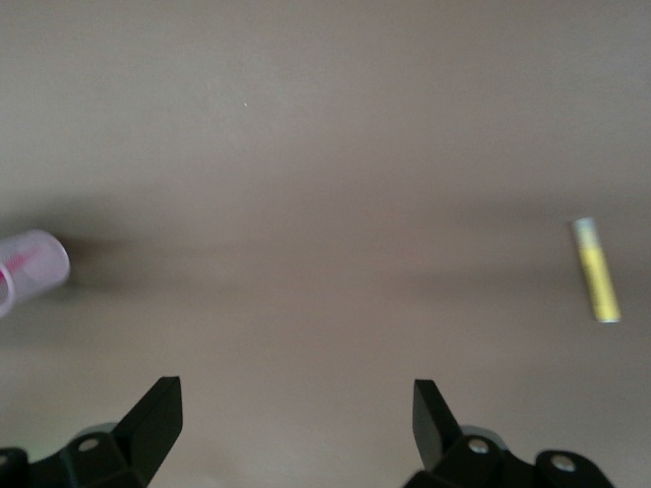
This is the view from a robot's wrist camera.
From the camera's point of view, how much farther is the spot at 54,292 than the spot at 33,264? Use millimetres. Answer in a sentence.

Taking the spot at 33,264 as the reference, the spot at 54,292 is farther away by 90 mm.

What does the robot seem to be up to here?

Possibly getting ready to pick something up

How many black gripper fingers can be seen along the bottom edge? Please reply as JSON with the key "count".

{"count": 2}

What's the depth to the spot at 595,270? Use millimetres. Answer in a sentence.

The photo places the spot at 595,270 at a depth of 450 mm.

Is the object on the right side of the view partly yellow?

Yes, it is.

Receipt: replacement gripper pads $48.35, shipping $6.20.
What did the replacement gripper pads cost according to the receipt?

The replacement gripper pads cost $48.35.

